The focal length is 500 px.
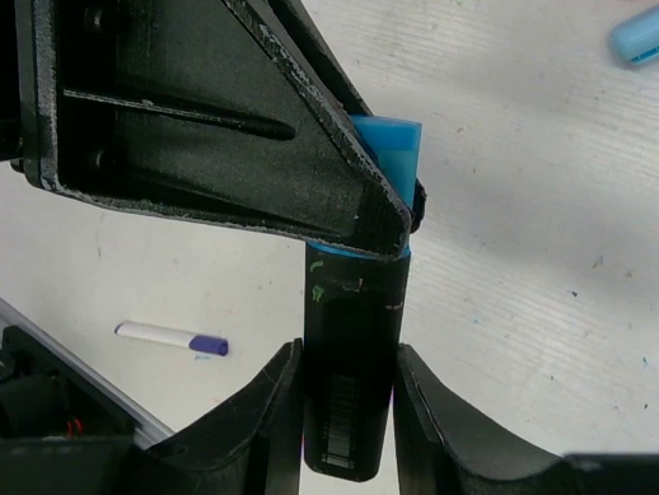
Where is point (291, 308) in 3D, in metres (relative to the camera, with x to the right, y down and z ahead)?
(-0.026, 0.043, 0.354)

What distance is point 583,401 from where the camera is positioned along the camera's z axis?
25.9 centimetres

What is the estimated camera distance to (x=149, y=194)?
118mm

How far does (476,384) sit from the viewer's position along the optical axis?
0.29m

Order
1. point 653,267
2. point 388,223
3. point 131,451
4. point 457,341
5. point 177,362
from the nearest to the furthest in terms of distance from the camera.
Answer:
point 131,451
point 388,223
point 653,267
point 457,341
point 177,362

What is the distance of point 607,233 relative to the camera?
245 mm

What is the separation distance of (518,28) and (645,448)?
227 mm

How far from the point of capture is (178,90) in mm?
114

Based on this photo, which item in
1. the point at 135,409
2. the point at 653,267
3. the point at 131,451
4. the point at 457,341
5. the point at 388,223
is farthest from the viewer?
the point at 135,409

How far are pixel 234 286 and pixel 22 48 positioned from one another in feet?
0.93

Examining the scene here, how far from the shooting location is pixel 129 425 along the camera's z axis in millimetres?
454

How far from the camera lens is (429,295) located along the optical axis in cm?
29.9

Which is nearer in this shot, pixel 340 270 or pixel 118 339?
pixel 340 270

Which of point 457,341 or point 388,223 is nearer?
point 388,223

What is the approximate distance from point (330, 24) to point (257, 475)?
11.47 inches

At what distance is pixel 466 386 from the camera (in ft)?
0.96

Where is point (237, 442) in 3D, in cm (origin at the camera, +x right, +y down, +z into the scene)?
(-1.6, 3.4, 8.7)

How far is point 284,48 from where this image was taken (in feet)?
0.35

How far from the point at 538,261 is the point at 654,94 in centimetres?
9.6

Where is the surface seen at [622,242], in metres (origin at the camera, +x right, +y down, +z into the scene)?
(0.147, -0.003, 0.242)

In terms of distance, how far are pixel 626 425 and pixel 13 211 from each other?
57.1 cm

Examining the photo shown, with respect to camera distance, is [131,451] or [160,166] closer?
[131,451]

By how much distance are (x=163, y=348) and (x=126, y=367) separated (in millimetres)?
57
